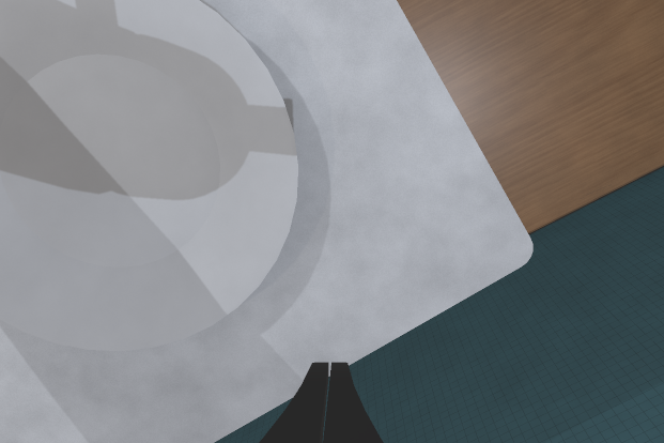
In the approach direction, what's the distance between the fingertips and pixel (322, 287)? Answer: 244 millimetres
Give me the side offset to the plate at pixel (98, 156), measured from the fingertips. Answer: left 160 millimetres
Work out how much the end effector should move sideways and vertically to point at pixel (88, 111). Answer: left 163 millimetres, then up 34 millimetres
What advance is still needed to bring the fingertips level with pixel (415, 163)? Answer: 249 millimetres
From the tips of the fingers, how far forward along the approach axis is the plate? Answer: 235 millimetres
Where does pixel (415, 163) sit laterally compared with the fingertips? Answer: right 42 millimetres
